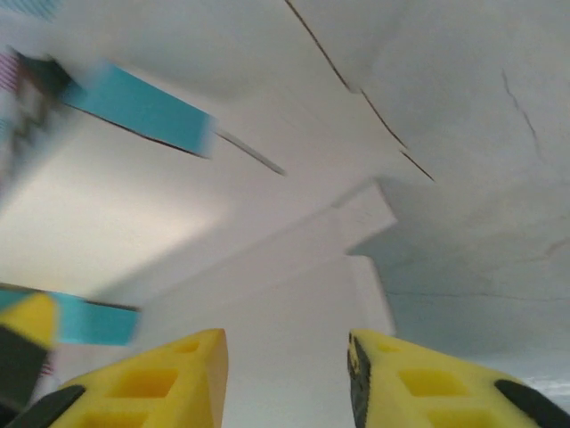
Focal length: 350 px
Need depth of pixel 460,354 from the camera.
Somewhere near 19.9 cm.

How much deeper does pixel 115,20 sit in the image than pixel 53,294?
12.5 cm more distance.

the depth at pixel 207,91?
Roughly 29.6 cm from the viewpoint.

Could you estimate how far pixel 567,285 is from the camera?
Pixel 567,285 sits about 16.5 cm away.

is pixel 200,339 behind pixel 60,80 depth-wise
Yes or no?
No.

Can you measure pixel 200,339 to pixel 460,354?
17.5 cm

